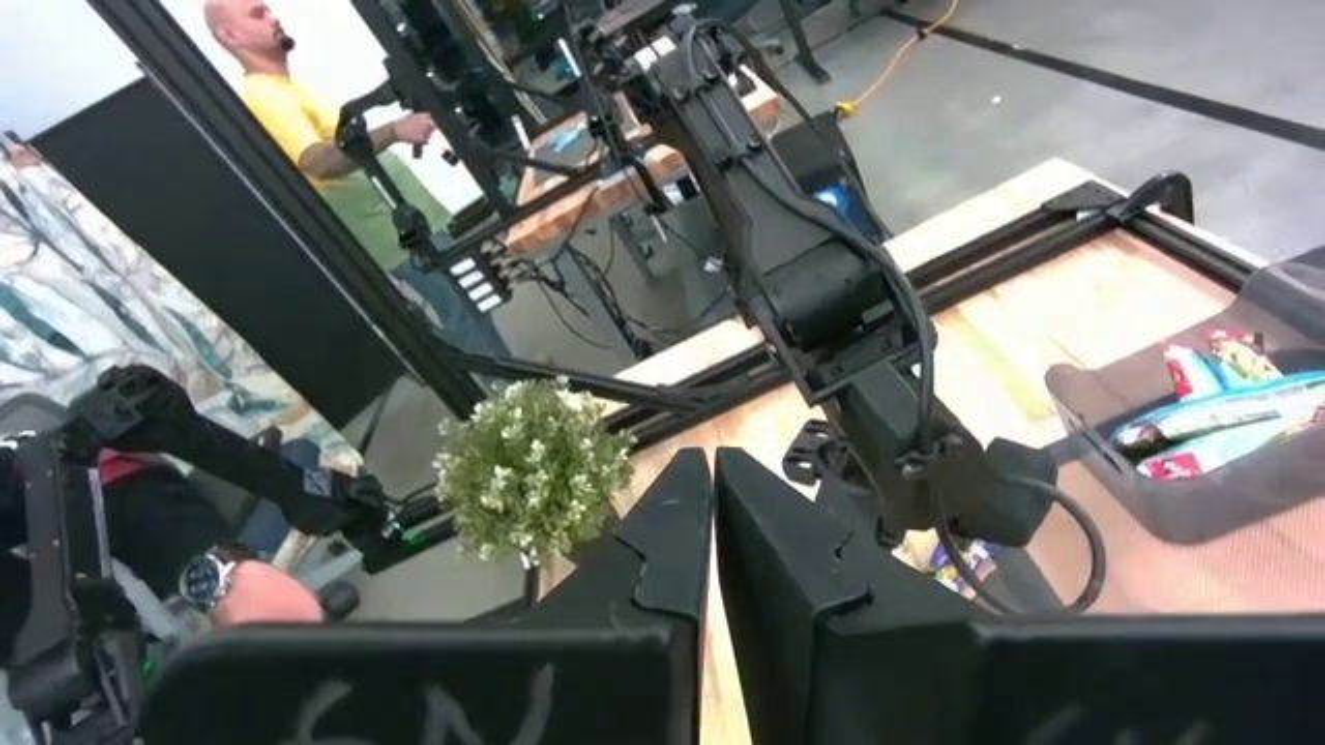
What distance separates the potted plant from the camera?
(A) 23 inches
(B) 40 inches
A
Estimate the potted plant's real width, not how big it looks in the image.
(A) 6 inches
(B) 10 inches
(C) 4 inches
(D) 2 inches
A
